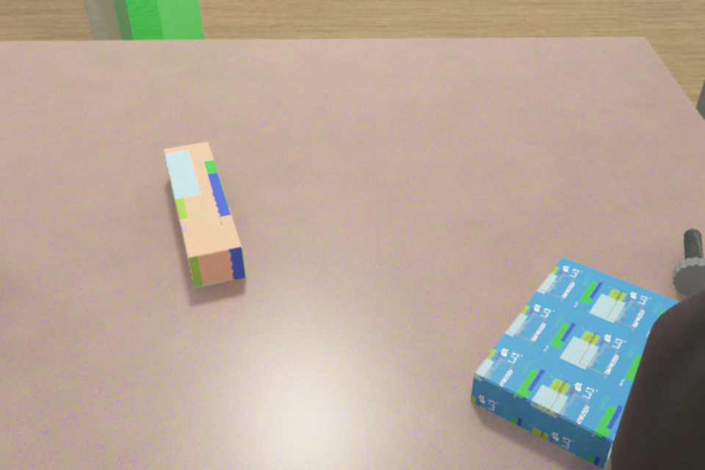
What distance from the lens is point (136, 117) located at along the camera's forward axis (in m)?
0.951

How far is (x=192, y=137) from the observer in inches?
35.84

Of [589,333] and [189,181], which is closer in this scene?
[589,333]

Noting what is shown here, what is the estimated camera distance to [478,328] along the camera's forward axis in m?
0.653

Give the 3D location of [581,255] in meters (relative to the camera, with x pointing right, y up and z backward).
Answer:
(0.222, -0.020, -0.728)

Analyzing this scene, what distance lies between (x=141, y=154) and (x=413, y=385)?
460mm

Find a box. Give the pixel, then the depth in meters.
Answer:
(204, 216), 0.721 meters

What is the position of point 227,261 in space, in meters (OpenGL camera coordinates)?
(-0.115, -0.024, -0.689)

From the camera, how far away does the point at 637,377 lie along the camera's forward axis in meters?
0.330

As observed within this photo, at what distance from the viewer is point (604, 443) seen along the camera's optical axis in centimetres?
52.7

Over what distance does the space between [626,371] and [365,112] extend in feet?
1.644

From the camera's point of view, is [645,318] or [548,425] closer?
[548,425]

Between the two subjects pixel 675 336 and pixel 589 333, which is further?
pixel 589 333

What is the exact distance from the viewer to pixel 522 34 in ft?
9.066

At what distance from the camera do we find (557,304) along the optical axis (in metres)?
0.628

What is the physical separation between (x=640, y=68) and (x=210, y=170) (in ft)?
2.053

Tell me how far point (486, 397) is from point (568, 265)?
16.1 centimetres

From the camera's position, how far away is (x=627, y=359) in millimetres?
580
